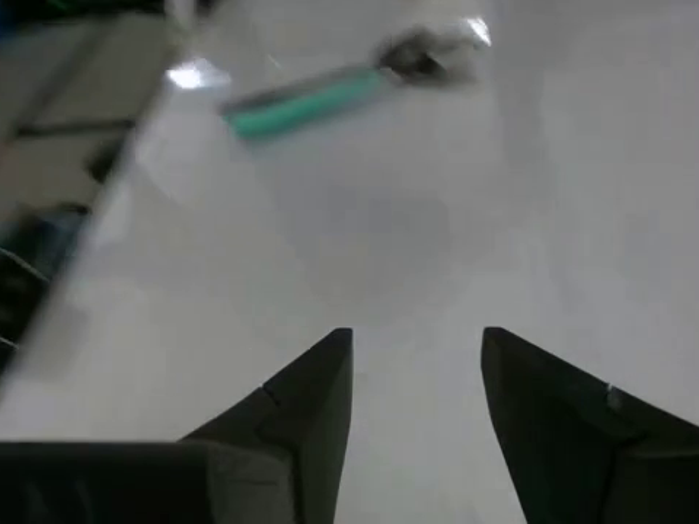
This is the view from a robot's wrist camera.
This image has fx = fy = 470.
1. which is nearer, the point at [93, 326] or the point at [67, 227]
point at [93, 326]
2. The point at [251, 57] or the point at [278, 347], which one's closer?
point at [278, 347]
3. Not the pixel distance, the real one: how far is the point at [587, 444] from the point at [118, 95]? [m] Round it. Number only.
2.36
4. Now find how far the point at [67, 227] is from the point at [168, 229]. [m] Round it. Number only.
0.07
